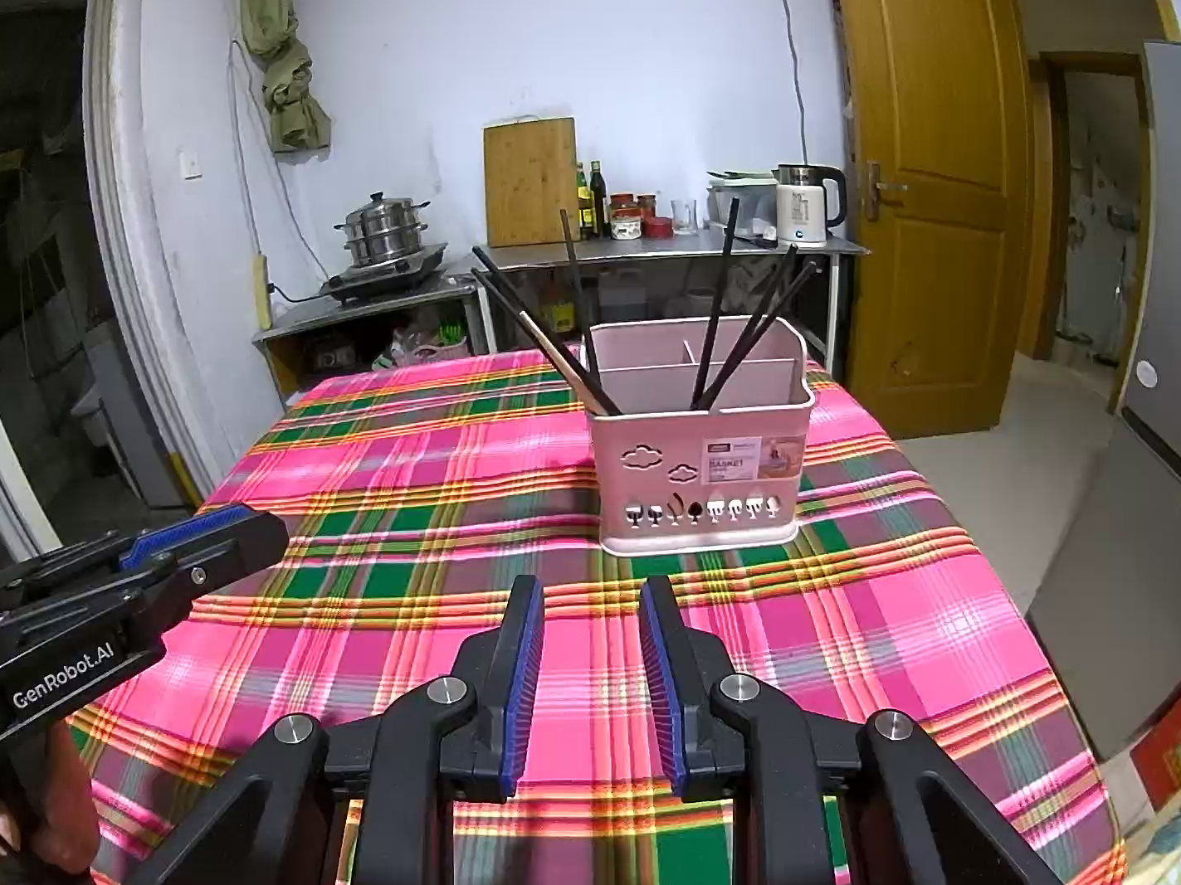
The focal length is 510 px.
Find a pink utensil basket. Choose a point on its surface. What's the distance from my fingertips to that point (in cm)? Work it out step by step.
Where the fingertips would meet: at (591, 606), depth ≈ 12.9 cm
Pink utensil basket: at (684, 478), depth ≈ 33.2 cm
Ahead = object depth − fingertip depth = 33.2 − 12.9 = 20.3 cm
Right of the fingertips ≈ 6.3 cm
Down from the fingertips ≈ -2.8 cm
Straight-line distance = √(ahead² + right² + down²) = √(20.3² + 6.3² + (-2.8)²) = 21.4 cm
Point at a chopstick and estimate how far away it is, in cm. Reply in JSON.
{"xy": [703, 370], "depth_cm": 30.4}
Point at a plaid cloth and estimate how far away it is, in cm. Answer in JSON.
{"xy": [426, 486], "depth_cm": 46.9}
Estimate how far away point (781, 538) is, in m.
0.354
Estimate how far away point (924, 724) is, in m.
0.211
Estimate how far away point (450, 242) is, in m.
1.667
